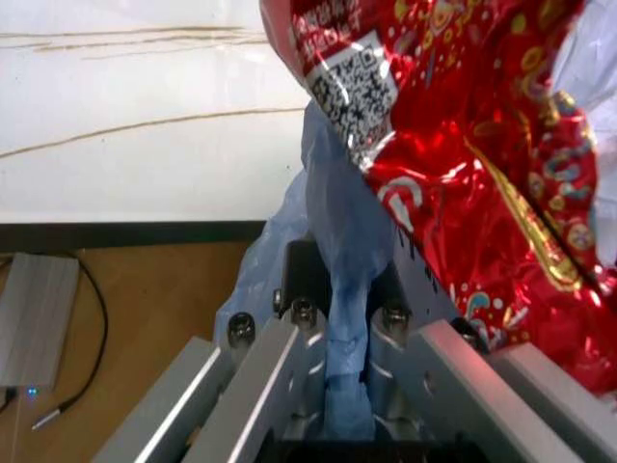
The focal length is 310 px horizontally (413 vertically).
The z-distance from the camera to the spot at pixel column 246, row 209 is 8.4 inches.
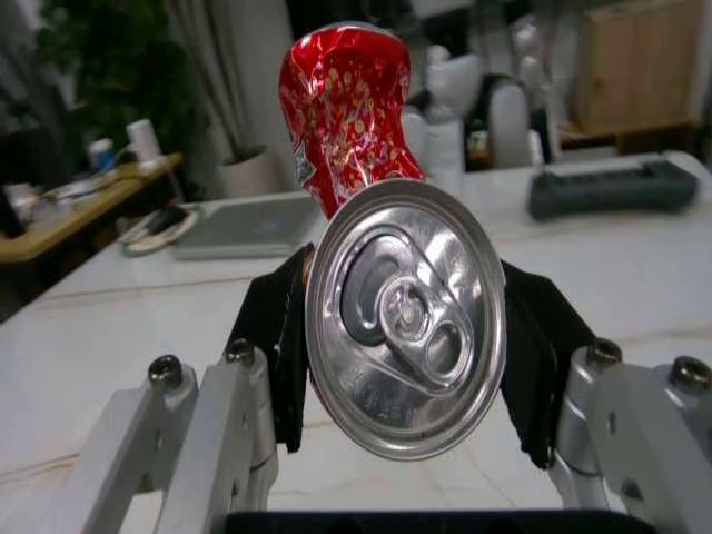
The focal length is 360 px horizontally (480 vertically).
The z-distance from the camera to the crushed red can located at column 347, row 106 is 5.2 inches.
